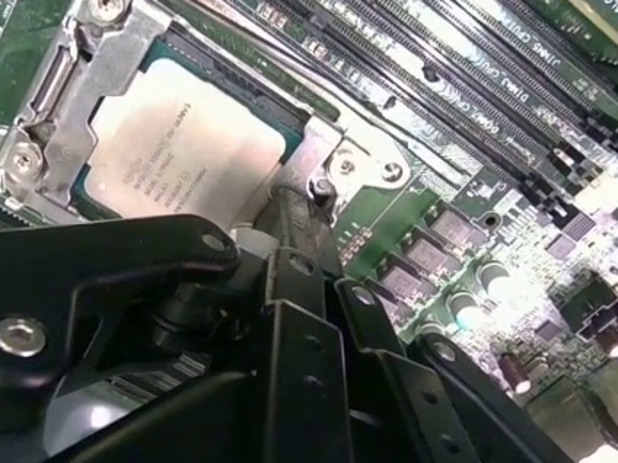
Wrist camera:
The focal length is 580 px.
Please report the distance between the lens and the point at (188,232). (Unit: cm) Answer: Approximately 10.9 cm
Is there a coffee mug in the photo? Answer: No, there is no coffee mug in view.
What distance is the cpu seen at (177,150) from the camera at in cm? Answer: Approximately 14.6 cm
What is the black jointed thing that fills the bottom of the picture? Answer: It is the robot's gripper hand, with black segmented fingers.
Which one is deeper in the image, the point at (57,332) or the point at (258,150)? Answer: The point at (258,150)
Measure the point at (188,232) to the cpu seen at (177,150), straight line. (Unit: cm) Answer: Approximately 4.3 cm
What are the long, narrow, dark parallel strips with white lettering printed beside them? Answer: Memory (DIMM) slots
